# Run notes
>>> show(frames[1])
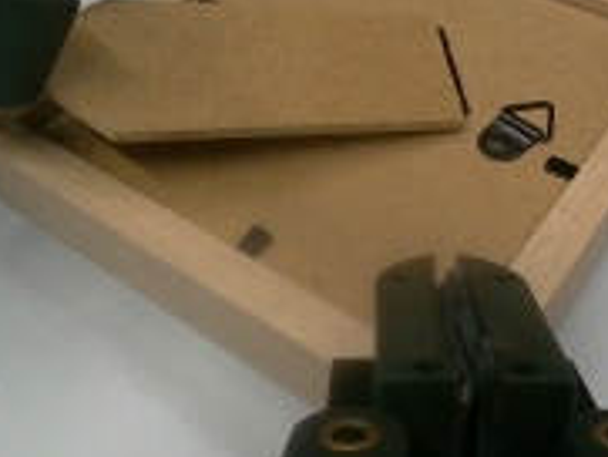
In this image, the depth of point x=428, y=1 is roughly 17.9cm.
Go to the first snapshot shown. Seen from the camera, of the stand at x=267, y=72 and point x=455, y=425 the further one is the stand at x=267, y=72.
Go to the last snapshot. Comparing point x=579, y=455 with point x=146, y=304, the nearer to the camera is point x=579, y=455.
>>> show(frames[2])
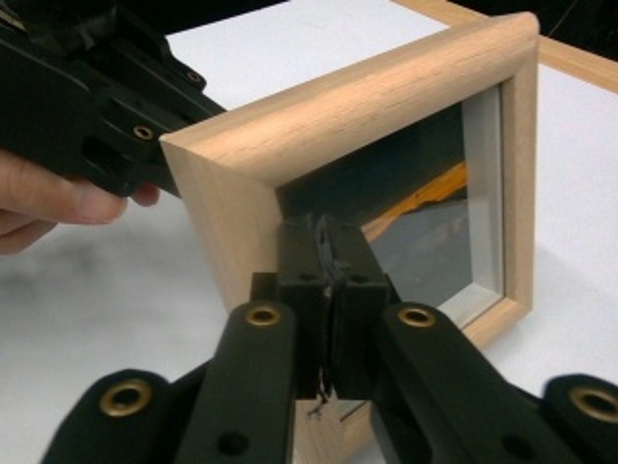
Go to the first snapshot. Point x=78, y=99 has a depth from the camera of 14.5cm.
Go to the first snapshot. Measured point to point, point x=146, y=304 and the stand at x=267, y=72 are 5.6cm apart.
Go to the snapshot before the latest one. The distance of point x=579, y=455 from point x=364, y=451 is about 2.0cm.
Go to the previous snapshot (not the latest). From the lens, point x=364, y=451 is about 6.5cm away.
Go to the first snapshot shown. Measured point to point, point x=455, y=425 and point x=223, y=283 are 6.4cm apart.
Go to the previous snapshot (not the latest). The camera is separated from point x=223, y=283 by 12.8cm.
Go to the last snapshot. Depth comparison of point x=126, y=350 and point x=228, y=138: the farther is point x=126, y=350.
